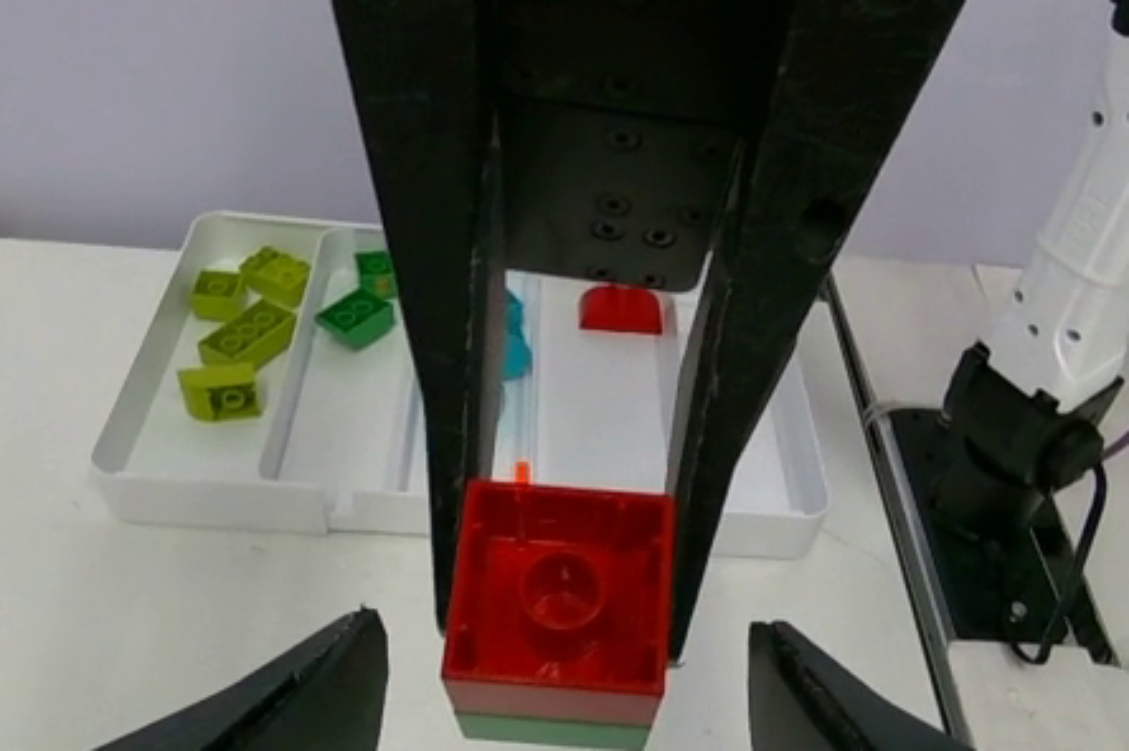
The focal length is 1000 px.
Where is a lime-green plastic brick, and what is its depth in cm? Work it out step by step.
Pixel: (247, 341)
Edges: (213, 364), (290, 314)
Apparent size = sqrt((290 - 213)**2 + (364 - 314)**2) = 92 px
Real size ~ 6.6 cm
Depth = focal length * real size / apparent size = 1000 * 6.6 / 92 = 71.7 cm
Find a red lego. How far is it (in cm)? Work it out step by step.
Pixel: (559, 612)
Edges: (550, 719), (569, 491)
Apparent size = sqrt((569 - 550)**2 + (719 - 491)**2) = 229 px
Real size ~ 3.4 cm
Depth = focal length * real size / apparent size = 1000 * 3.4 / 229 = 14.8 cm
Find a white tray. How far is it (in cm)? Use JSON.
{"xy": [333, 460], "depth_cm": 63.4}
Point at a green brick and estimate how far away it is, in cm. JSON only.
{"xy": [361, 315], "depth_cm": 69.9}
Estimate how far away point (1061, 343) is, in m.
0.512
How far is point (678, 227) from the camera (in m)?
0.185
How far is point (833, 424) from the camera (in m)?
0.721
